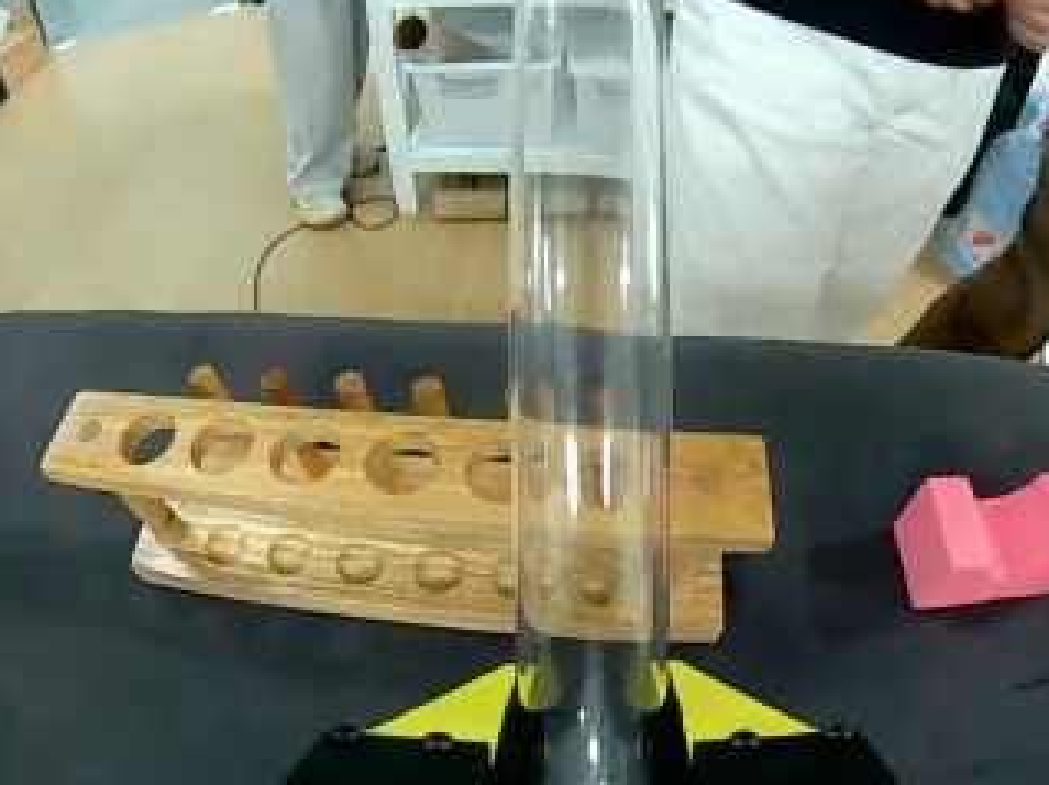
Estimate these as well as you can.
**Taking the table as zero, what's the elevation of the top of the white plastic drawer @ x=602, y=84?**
Measured up from the table, the highest point of the white plastic drawer @ x=602, y=84 is at 0.206 m.

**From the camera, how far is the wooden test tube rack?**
The wooden test tube rack has a depth from the camera of 0.182 m.

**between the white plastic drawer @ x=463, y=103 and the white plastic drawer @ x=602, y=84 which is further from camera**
Between the white plastic drawer @ x=602, y=84 and the white plastic drawer @ x=463, y=103, the one that lies farther from the camera is the white plastic drawer @ x=463, y=103.

